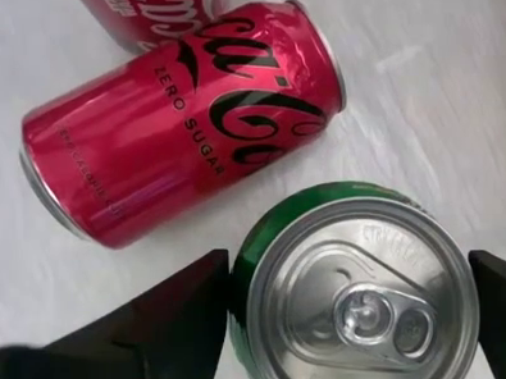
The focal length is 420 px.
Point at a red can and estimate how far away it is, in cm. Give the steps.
Position in the image: (195, 114)
Opposite edges: (40, 196), (329, 51)
Size in the image = sqrt((329 - 40)**2 + (196 - 51)**2) = 323 px
True size ~ 11.8 cm
Distance = focal length * true size / size in the image = 420 * 11.8 / 323 = 15.3 cm
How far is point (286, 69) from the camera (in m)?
0.15
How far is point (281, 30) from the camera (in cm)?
15.4
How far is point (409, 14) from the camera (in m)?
0.23
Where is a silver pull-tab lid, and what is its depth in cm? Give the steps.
Position in the image: (383, 318)
Opposite edges: (334, 306), (431, 338)
Size in the image = sqrt((431 - 334)**2 + (338 - 306)**2) = 102 px
True size ~ 2.4 cm
Distance = focal length * true size / size in the image = 420 * 2.4 / 102 = 9.9 cm
